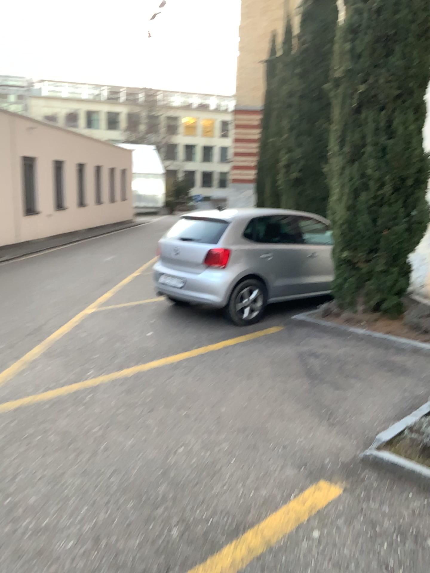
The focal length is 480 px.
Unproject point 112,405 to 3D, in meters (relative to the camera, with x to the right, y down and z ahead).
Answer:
(-0.79, 0.97, 3.71)

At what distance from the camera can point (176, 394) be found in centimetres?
395

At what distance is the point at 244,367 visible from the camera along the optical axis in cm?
469

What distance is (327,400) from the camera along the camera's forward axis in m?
3.88

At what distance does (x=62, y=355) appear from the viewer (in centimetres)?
488

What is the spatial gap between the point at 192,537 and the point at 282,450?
0.99 meters

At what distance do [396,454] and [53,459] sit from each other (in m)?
2.10

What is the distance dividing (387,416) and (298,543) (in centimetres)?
162

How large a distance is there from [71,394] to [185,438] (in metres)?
1.23

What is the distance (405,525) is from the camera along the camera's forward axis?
239 cm

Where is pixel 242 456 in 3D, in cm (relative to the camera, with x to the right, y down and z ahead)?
(17, 110, 300)

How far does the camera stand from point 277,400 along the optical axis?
12.7 feet

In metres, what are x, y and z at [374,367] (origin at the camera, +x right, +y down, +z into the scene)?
(1.59, 0.86, 4.75)

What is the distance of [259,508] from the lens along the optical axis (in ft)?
8.07

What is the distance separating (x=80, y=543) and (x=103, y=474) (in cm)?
57

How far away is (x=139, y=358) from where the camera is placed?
489 cm

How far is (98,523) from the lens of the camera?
2354 millimetres
